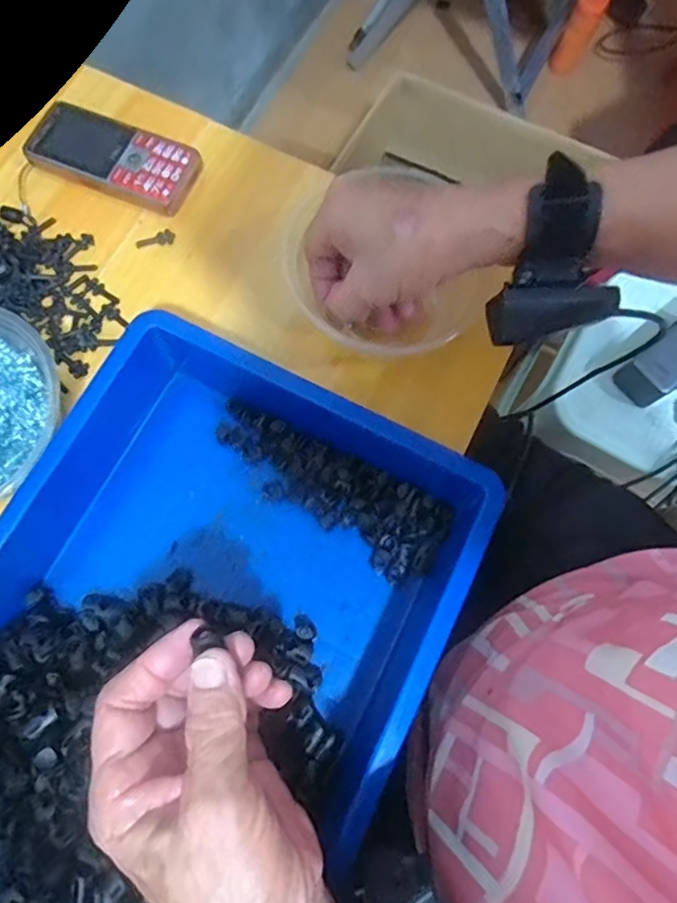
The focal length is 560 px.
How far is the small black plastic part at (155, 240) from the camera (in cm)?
43.0
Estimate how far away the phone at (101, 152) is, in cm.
43.7
